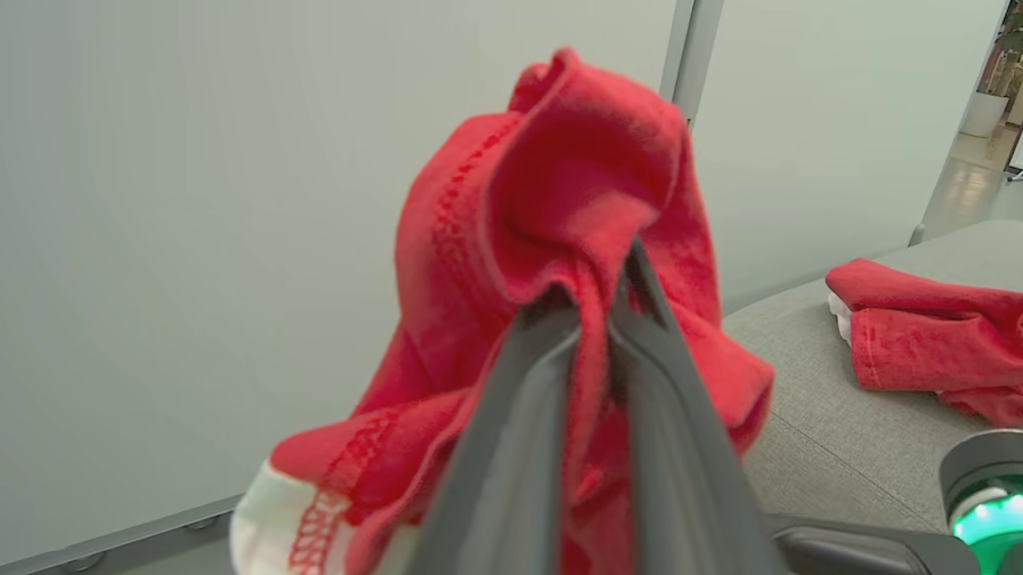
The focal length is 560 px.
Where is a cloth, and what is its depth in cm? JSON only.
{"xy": [990, 347], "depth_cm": 41.8}
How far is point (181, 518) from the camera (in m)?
0.551
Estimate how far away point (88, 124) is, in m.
0.395
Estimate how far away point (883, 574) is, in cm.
14.0
